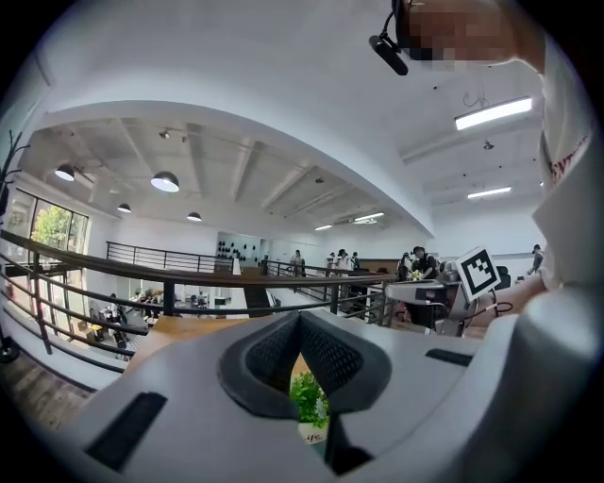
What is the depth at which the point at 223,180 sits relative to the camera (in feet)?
14.818

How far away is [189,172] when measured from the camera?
368.4 centimetres

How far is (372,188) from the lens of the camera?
173.6 cm

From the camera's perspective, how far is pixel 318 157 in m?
1.291

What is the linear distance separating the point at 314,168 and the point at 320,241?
155.73 inches

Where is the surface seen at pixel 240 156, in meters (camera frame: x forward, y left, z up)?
(3.407, 1.618, 2.396)

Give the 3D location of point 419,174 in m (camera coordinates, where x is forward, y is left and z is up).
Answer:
(2.829, -3.112, 1.762)

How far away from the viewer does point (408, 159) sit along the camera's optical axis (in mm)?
2452

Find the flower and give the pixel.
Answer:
(308, 397)

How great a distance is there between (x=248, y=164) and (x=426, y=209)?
535.8 cm

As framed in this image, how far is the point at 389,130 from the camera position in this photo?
6.840 ft

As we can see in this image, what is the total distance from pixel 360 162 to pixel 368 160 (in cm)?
27.8

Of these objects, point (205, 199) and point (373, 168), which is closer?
point (373, 168)

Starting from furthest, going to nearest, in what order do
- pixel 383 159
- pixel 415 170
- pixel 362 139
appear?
1. pixel 415 170
2. pixel 383 159
3. pixel 362 139

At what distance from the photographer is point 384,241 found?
5.412 metres

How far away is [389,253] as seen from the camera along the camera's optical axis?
5205mm

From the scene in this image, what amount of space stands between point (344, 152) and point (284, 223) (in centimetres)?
521.5

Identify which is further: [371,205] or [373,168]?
[371,205]
